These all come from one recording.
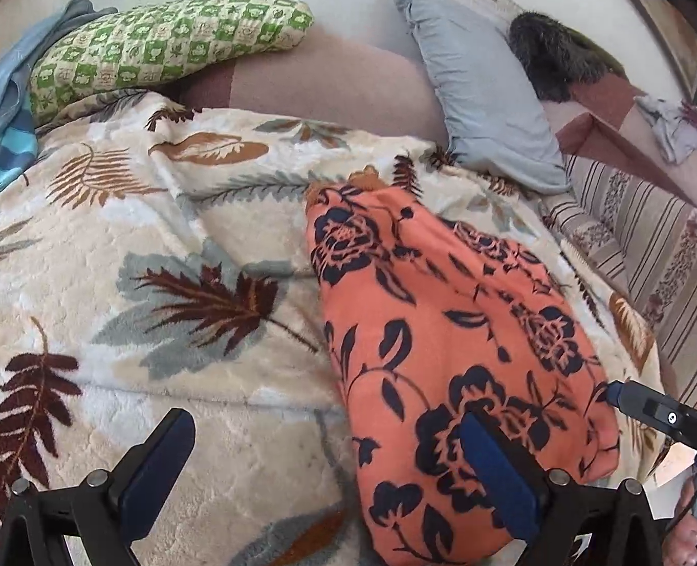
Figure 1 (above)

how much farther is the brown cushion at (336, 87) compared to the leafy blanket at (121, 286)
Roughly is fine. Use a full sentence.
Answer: Depth-wise, the brown cushion at (336, 87) exceeds the leafy blanket at (121, 286) by 35 cm.
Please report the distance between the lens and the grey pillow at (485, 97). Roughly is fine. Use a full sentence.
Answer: Measured from the camera, the grey pillow at (485, 97) is 51 cm away.
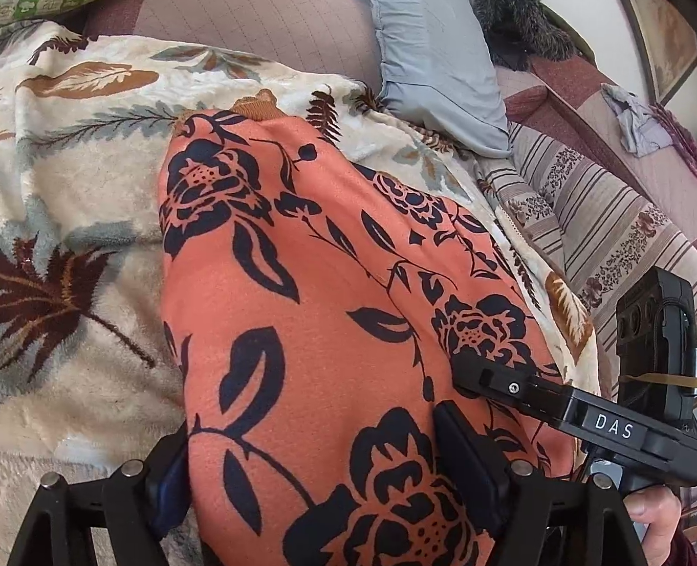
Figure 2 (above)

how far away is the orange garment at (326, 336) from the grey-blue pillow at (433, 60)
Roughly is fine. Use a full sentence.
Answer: The straight-line distance between the grey-blue pillow at (433, 60) and the orange garment at (326, 336) is 55 cm.
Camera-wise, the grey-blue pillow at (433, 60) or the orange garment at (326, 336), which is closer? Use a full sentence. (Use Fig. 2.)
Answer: Of the orange garment at (326, 336) and the grey-blue pillow at (433, 60), the one nearer the lens is the orange garment.
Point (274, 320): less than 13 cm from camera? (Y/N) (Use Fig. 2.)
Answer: Y
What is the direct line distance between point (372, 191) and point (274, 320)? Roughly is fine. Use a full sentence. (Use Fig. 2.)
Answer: The 3D distance between point (372, 191) and point (274, 320) comes to 14 cm.
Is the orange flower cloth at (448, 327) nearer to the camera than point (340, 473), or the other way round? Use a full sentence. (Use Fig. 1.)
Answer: Comparing point (340, 473) and the orange flower cloth at (448, 327), the smaller distance from the camera belongs to point (340, 473).
